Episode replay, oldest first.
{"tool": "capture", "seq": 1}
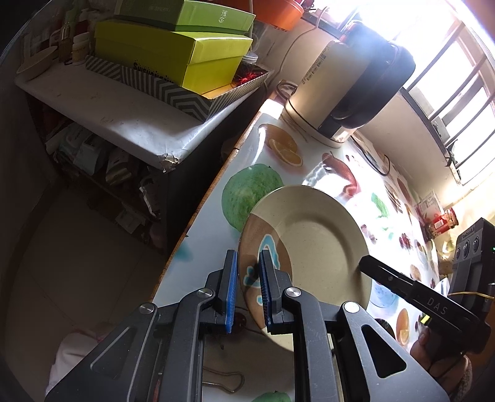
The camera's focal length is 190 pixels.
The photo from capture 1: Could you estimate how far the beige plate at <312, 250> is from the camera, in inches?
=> approx. 6.1 in
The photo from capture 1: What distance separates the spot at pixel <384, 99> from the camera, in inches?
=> approx. 6.4 in
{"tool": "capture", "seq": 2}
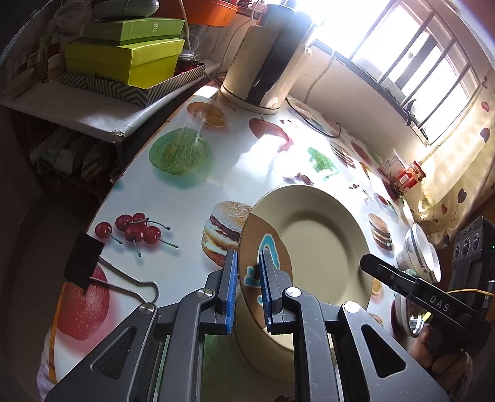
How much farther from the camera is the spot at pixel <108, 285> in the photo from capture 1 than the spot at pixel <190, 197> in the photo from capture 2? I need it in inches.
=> 13.6 in
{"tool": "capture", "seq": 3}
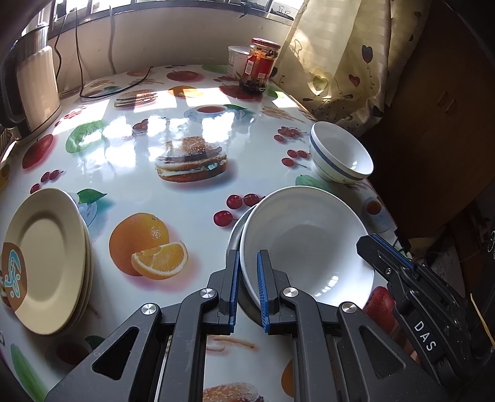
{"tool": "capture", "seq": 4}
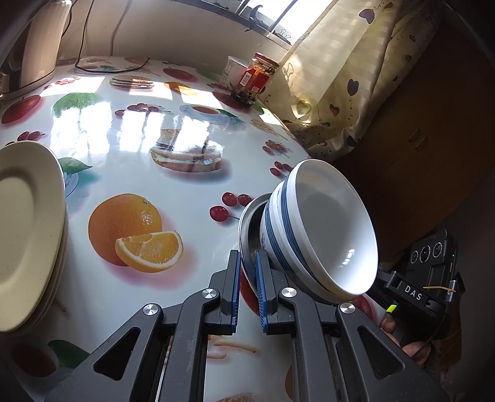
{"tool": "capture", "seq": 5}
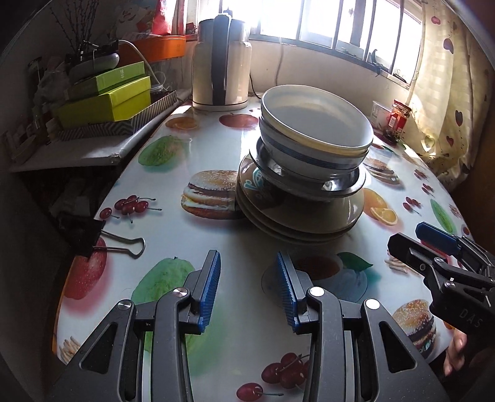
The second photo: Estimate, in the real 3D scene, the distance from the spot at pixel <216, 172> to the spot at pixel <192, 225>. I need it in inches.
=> approx. 3.1 in
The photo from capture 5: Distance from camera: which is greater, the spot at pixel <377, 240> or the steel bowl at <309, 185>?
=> the spot at pixel <377, 240>
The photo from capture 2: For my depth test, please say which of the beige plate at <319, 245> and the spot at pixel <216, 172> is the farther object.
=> the spot at pixel <216, 172>
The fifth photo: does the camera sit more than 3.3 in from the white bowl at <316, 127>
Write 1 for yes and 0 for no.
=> 1
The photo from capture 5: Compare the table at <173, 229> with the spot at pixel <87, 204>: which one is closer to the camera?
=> the table at <173, 229>
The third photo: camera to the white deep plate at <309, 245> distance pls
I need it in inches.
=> approx. 6.1 in
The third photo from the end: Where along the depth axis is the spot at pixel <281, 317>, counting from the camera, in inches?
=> approx. 2.6 in
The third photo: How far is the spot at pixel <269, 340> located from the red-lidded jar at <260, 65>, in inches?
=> approx. 18.3 in
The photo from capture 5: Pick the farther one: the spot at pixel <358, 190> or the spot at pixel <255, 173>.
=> the spot at pixel <255, 173>
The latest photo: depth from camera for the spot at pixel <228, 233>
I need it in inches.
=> approx. 7.4 in
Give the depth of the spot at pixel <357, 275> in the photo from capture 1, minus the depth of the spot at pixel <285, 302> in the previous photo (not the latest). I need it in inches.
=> 3.3 in
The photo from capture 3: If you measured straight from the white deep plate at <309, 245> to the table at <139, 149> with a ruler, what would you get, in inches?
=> approx. 9.3 in
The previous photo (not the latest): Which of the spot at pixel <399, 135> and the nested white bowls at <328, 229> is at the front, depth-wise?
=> the nested white bowls at <328, 229>
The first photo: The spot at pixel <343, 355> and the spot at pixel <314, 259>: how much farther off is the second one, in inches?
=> approx. 4.1 in
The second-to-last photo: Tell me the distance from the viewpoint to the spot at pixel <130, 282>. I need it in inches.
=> approx. 4.3 in
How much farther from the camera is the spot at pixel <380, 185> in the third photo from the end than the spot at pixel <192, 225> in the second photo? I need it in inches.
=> 24.8 in
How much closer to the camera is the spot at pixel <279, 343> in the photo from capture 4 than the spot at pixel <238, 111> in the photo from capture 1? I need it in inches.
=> 7.1 in
